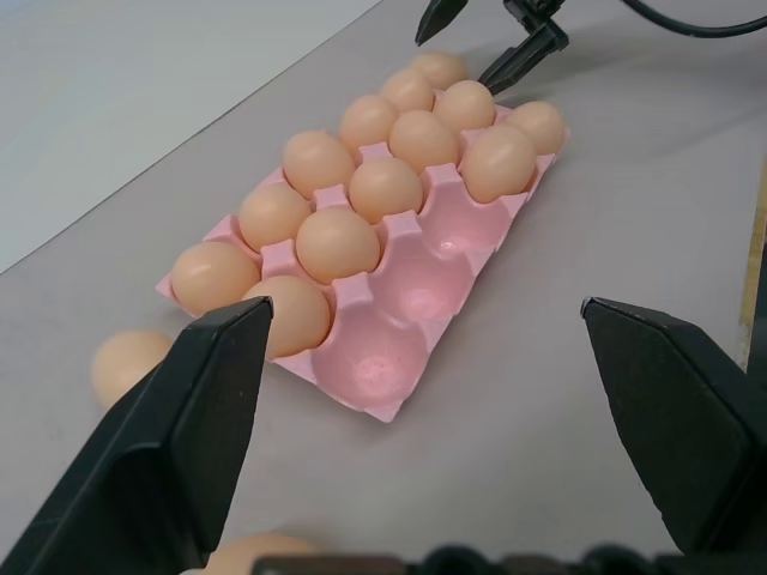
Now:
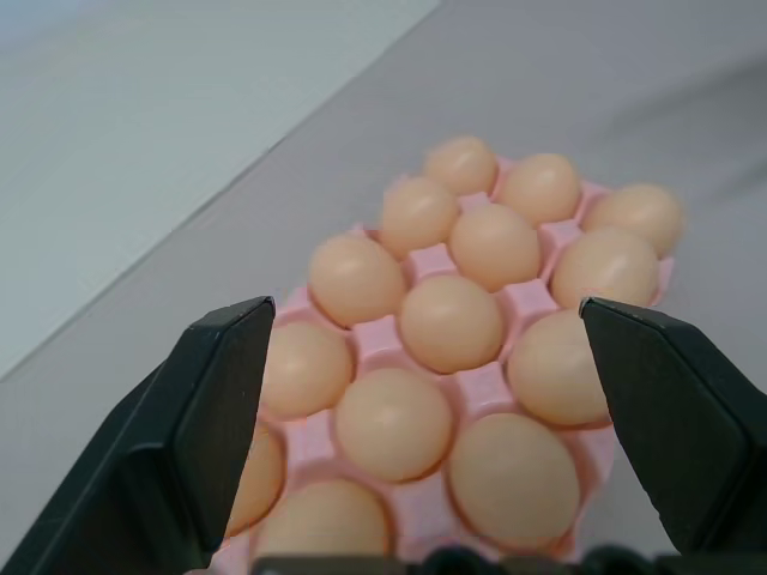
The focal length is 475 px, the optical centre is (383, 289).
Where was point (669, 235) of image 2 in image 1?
[554, 138]
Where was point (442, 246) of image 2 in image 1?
[384, 143]
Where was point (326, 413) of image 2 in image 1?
[290, 241]
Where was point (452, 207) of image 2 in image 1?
[393, 116]
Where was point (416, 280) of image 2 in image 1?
[362, 165]
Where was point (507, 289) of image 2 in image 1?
[428, 169]
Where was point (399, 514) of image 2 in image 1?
[337, 296]
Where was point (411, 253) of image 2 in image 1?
[360, 147]
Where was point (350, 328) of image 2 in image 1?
[310, 198]
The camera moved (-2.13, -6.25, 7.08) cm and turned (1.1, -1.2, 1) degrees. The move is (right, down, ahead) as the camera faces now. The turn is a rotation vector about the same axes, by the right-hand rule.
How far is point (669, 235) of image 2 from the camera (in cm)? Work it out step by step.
In image 1: (554, 138)
Lens distortion: small
Corrected for the turn = (554, 138) rotated by (-1.1, 1.2, -1) degrees = (562, 144)
Shift in x = 562 - 669 = -107 px
Pixels from centre = 562 - 383 = 179 px
Depth = (focal length * move right - pixels from centre * move ahead) / shift = (475 * (-2.13) - 179 * 7.08) / (-107) = (-1011.75 - 1267.32) / (-107) = -2279.07 / (-107) = 21.3 cm
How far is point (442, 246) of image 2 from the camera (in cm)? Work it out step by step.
In image 1: (384, 143)
Lens distortion: small
Corrected for the turn = (384, 143) rotated by (-1.1, 1.2, -1) degrees = (391, 153)
Shift in y = 153 - 246 = -93 px
Pixels from centre = 153 - 289 = -136 px
Depth = (focal length * move down - pixels from centre * move ahead) / shift = (475 * (-6.25) - (-136) * 7.08) / (-93) = (-2968.75 - (-962.88)) / (-93) = -2005.87 / (-93) = 21.6 cm
